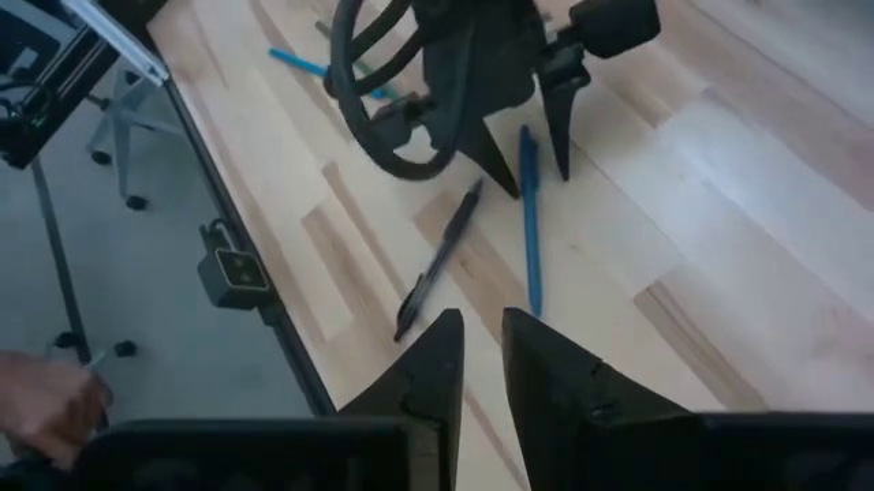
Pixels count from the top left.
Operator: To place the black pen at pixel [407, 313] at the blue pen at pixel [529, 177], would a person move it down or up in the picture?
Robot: Up
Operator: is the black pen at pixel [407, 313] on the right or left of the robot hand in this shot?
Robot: Left
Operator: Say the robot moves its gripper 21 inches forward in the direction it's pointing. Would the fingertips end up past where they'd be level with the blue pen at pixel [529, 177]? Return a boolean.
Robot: True
